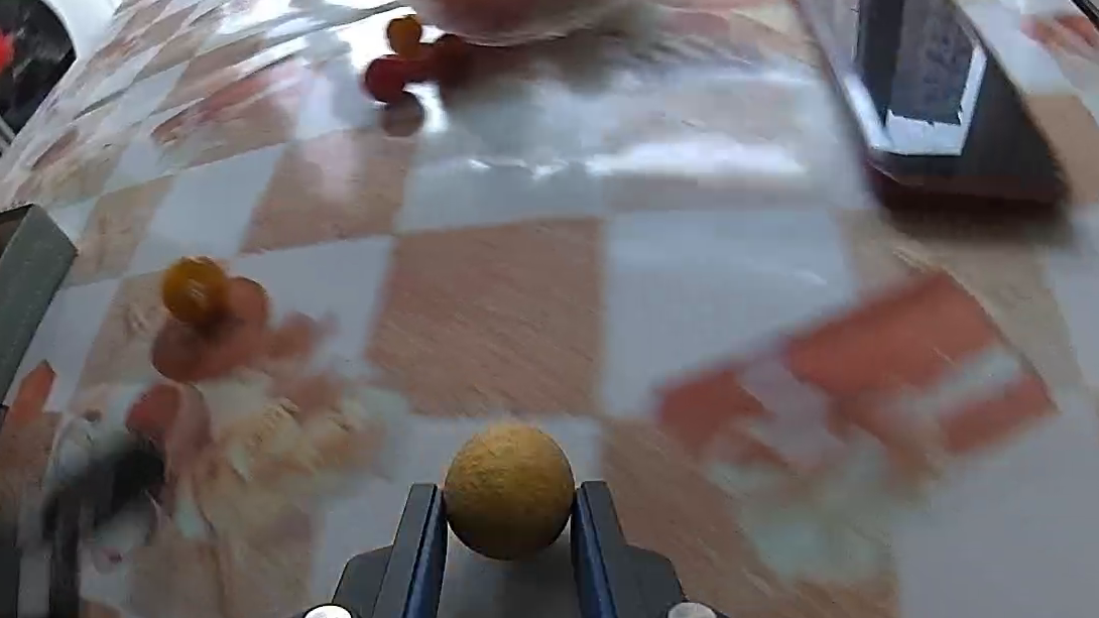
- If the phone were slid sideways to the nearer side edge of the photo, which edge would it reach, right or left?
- right
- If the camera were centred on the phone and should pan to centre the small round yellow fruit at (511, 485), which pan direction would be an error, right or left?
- right
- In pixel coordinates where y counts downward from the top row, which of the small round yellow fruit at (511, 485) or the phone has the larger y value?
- the small round yellow fruit
